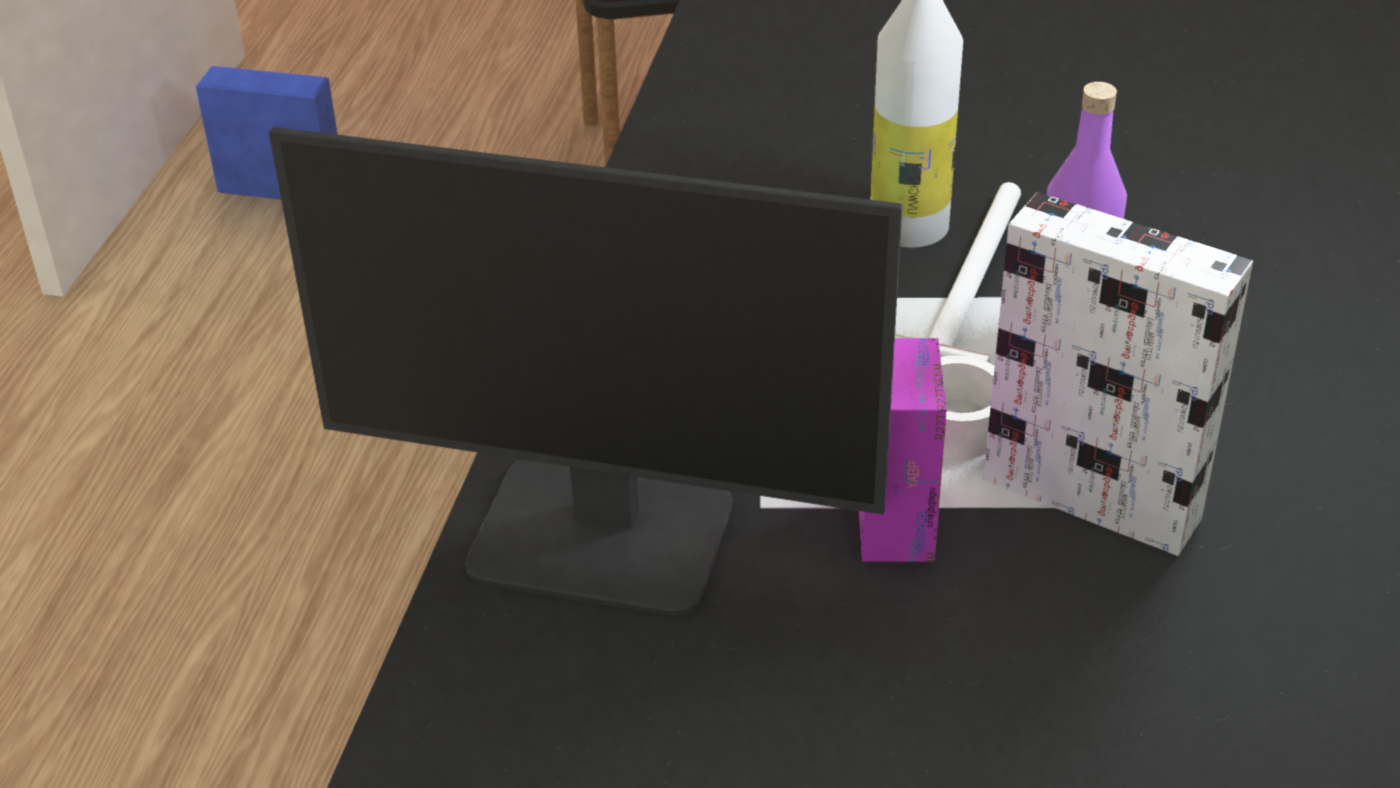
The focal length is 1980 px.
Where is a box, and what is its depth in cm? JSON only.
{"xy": [911, 458], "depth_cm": 171.3}
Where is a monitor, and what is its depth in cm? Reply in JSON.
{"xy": [598, 347], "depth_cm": 167.5}
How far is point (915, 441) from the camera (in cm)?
170.0
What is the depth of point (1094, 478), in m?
1.795
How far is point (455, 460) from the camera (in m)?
2.950
